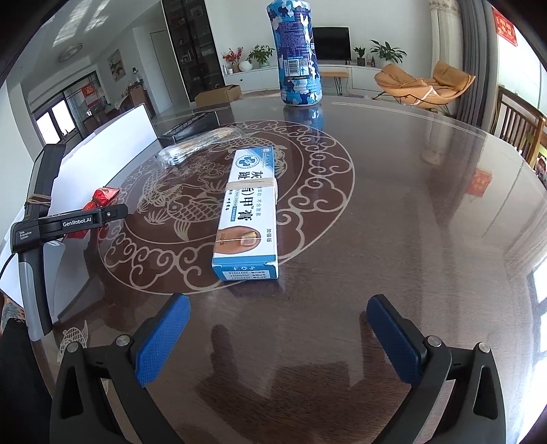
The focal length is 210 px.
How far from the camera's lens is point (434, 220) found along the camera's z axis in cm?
15.0

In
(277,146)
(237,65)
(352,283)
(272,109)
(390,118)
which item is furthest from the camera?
(237,65)

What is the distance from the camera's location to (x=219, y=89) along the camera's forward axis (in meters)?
2.324

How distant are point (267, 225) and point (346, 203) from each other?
8.1 centimetres

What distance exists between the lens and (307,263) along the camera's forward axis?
145 mm

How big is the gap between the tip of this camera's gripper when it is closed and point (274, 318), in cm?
1.7

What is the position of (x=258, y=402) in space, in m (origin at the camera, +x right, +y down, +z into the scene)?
(-0.011, 0.095, 0.090)

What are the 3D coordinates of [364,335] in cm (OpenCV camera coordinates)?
(5.2, 6.0, 10.7)

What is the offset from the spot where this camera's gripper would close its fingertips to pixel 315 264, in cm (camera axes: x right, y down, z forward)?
(2.6, -1.6, 1.5)

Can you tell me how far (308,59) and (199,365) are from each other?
18.47 inches

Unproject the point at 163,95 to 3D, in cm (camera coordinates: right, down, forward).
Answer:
(-252.1, -309.1, 340.7)

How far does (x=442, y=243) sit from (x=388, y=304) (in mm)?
94

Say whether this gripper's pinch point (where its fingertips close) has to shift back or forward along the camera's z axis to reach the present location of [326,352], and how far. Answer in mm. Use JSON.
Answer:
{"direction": "back", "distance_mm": 24}

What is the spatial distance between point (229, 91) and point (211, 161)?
284.8 centimetres

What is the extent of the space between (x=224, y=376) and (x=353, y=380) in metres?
0.075

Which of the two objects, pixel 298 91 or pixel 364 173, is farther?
pixel 298 91

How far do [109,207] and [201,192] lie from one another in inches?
4.75

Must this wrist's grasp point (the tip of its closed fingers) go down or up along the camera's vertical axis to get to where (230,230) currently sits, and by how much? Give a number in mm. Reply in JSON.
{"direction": "up", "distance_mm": 40}

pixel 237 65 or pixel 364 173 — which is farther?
pixel 237 65

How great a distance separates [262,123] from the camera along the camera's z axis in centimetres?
33.5

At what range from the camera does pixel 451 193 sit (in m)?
0.168

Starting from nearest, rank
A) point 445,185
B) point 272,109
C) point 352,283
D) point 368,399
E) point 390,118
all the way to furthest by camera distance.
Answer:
point 368,399 < point 352,283 < point 445,185 < point 390,118 < point 272,109

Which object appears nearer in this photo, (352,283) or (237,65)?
(352,283)

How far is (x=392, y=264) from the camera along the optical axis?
0.436ft

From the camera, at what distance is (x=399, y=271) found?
0.422ft

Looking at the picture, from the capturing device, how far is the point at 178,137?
29.5 cm

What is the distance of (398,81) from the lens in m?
1.254
